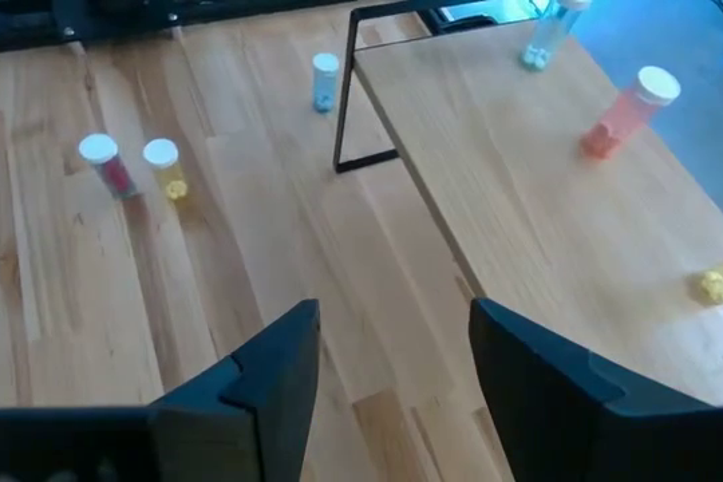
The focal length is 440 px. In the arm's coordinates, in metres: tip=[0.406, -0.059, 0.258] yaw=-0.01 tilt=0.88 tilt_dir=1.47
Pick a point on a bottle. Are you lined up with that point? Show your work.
Bottle: pixel (656, 89)
Going straight down, the gripper lands at: (335, 429)
Offset right in the picture ≈ 0.172 m
Offset up in the picture ≈ 0.168 m
Picture right, in the arm's axes = (cos(yaw), sin(yaw)) = (cos(-0.01), sin(-0.01)) = (1.000, -0.010)
Picture up, in the arm's axes = (-sin(yaw), cos(yaw)) = (0.010, 1.000)
Move = offset right * picture right + offset up * picture up = 0.172 * (1.000, -0.010) + 0.168 * (0.010, 1.000) = (0.174, 0.166) m
Target = tip + move = (0.406, -0.059) + (0.174, 0.166) = (0.580, 0.107) m
Length of the move = sqrt(0.174^2 + 0.166^2) = 0.240 m
Lined up (within 0.02 m)? 0.240 >= 0.02, so no
